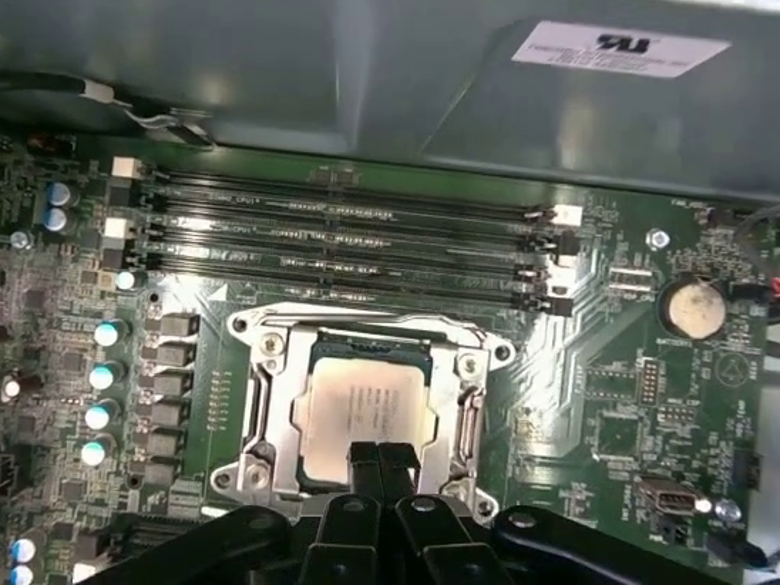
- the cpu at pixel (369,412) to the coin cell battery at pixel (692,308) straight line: 4.8 inches
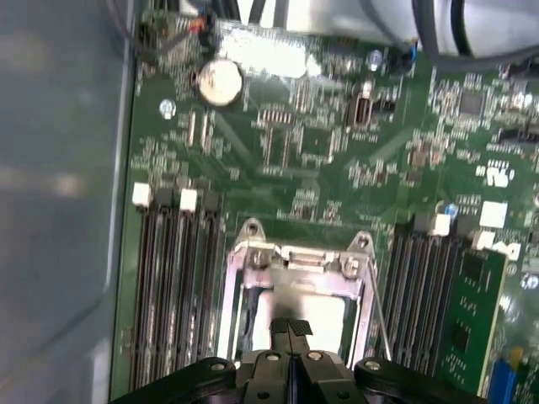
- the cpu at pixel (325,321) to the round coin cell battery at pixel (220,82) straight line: 5.0 inches
